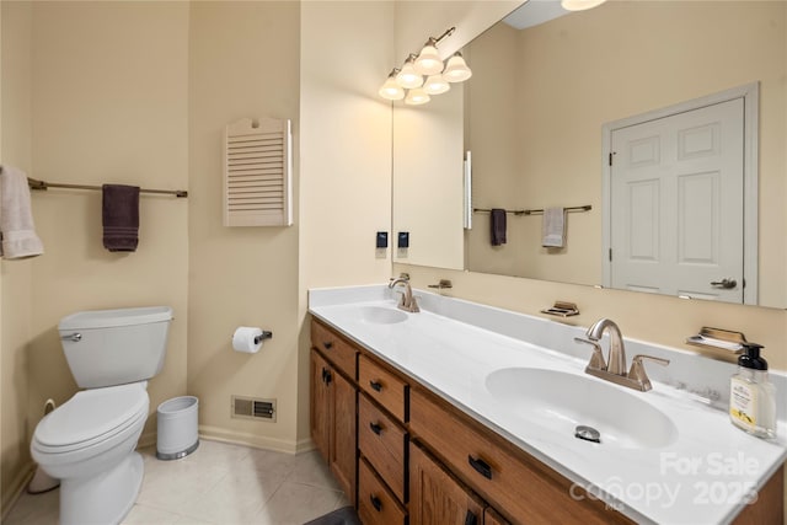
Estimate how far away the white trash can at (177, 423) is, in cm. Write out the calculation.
Opposite edges: (177, 396), (177, 459)
Real size: about 33.6 cm
Size in the image = 459 - 396 = 63 px
Focal length: about 340 px
Depth = focal length * real size / size in the image = 340 * 33.6 / 63 = 181.3 cm
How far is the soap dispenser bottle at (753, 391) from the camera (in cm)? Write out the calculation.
Opposite edges: (753, 342), (753, 435)
Real size: about 18.5 cm
Size in the image = 435 - 342 = 93 px
Depth = focal length * real size / size in the image = 340 * 18.5 / 93 = 67.6 cm
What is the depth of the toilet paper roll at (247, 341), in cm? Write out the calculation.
Opposite edges: (231, 343), (261, 343)
Real size: about 15.3 cm
Size in the image = 261 - 231 = 30 px
Depth = focal length * real size / size in the image = 340 * 15.3 / 30 = 173.4 cm
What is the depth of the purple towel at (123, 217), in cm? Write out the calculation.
Opposite edges: (121, 184), (119, 251)
Real size: about 35.0 cm
Size in the image = sqrt((121 - 119)^2 + (251 - 184)^2) = 67 px
Depth = focal length * real size / size in the image = 340 * 35.0 / 67 = 177.6 cm
